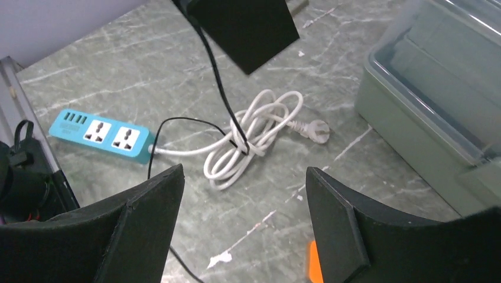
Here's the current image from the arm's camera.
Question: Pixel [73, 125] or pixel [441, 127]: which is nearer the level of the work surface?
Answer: pixel [73, 125]

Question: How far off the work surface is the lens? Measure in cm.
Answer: 36.3

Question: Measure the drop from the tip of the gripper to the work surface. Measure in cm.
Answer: 21.9

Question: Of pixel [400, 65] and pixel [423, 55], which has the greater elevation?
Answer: pixel [423, 55]

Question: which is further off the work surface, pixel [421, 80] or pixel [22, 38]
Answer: pixel [421, 80]

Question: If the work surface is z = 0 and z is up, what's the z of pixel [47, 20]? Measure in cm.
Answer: 4.1

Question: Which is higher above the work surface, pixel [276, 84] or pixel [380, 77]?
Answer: pixel [380, 77]

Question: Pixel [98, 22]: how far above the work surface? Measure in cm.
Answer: 0.0

